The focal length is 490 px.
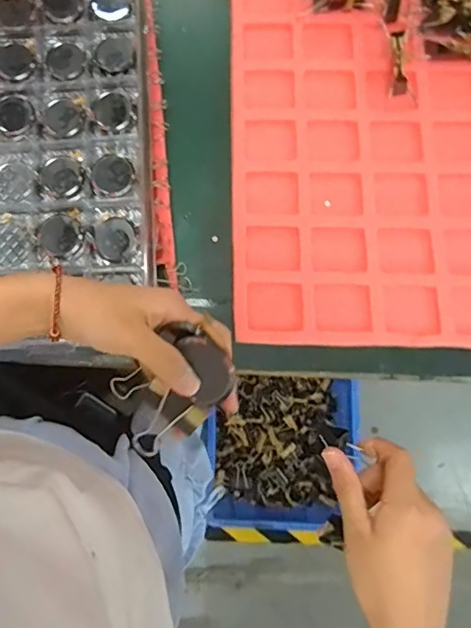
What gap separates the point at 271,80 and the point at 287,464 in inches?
36.79

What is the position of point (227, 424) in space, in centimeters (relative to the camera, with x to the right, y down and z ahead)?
(-3.0, 25.4, 126.3)

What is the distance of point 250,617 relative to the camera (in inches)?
53.18

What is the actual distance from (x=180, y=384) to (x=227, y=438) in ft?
3.211

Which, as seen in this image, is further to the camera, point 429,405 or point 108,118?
point 429,405

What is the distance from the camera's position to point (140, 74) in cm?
50.4

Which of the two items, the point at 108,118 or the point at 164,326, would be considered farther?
the point at 108,118

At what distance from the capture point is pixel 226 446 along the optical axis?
1265mm

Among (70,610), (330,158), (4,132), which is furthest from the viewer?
(330,158)

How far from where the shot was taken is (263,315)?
592mm

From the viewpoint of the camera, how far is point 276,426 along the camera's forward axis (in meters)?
1.261

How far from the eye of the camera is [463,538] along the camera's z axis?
1483 mm

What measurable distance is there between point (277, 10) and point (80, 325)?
0.533m

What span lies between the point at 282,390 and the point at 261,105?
0.812 m

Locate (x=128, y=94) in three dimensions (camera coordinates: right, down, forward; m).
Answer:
(-0.120, -0.246, 0.504)

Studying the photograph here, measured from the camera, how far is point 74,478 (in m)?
0.413

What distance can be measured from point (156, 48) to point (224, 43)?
114mm

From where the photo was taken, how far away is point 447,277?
0.616 metres

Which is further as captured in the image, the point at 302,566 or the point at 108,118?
the point at 302,566

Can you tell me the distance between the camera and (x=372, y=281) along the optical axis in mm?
606

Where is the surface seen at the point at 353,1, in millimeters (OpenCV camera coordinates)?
(155, -409, 596)

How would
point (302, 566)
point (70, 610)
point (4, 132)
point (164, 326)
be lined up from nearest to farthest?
1. point (70, 610)
2. point (164, 326)
3. point (4, 132)
4. point (302, 566)

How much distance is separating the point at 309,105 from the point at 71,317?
0.450 metres
